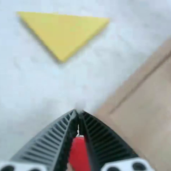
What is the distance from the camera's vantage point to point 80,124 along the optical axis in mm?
118

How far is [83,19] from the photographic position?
16.3 cm

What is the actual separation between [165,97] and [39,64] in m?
0.134

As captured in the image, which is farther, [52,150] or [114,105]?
[114,105]

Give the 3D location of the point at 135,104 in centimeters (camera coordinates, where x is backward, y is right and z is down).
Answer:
(-16.2, 5.0, 2.0)

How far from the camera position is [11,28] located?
17.5cm

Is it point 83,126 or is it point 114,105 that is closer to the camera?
point 83,126

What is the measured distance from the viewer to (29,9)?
0.177 meters

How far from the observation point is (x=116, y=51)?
0.168 metres

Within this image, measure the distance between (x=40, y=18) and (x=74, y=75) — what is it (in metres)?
0.068

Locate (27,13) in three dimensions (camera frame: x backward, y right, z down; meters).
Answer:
(-0.167, -0.060, -0.074)

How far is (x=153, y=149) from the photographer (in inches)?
6.17

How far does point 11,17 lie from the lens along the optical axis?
177 mm

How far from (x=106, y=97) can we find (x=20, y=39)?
4.34 inches

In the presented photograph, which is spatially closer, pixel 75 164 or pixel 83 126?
pixel 83 126

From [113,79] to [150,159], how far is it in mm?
85

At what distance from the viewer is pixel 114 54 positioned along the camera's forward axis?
168mm
